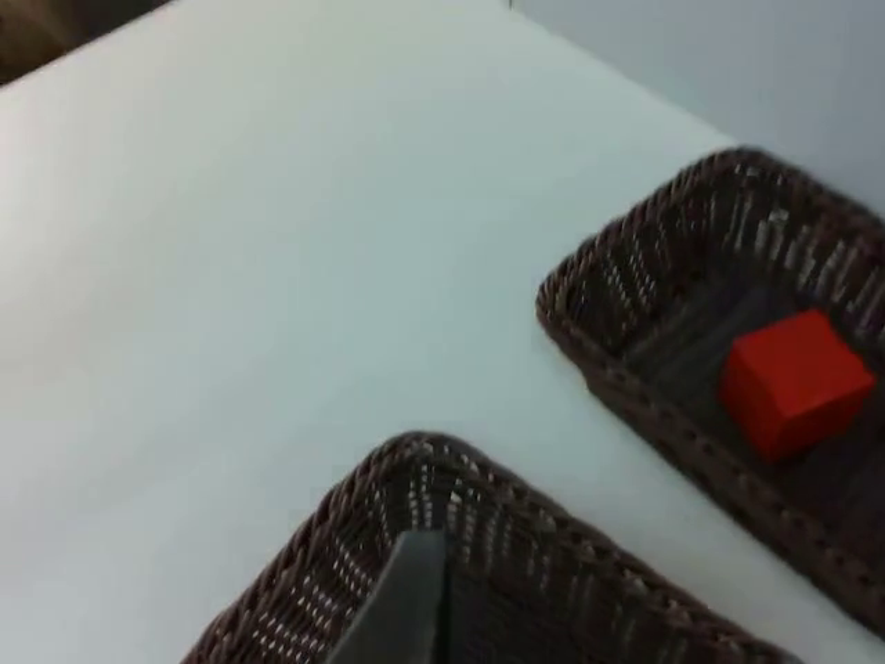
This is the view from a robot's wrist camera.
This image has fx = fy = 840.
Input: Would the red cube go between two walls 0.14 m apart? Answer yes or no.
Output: Yes
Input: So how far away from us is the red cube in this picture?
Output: Around 0.421 m
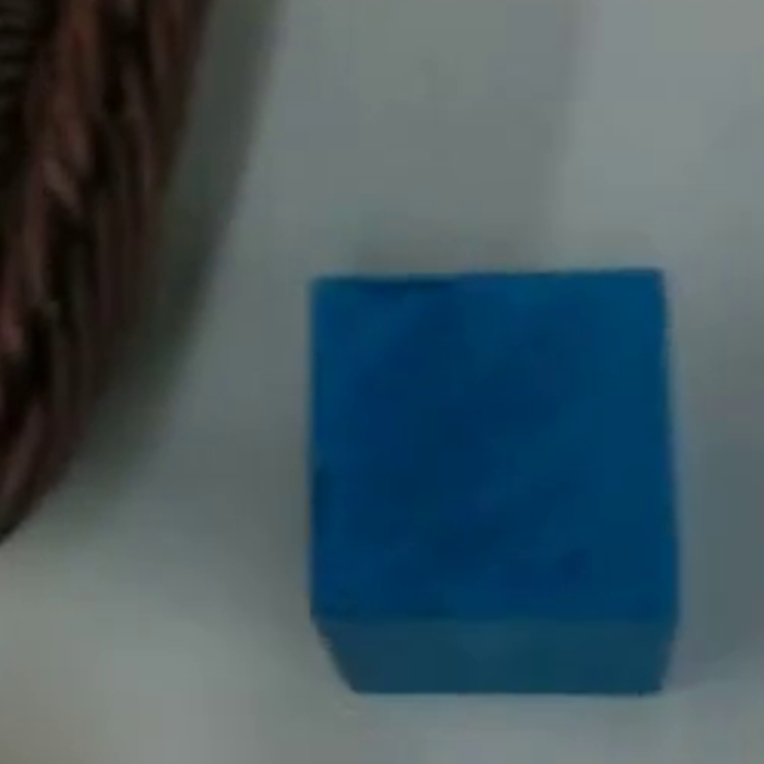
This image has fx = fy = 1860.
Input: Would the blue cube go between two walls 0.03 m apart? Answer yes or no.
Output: No
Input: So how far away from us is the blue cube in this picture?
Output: Around 0.250 m
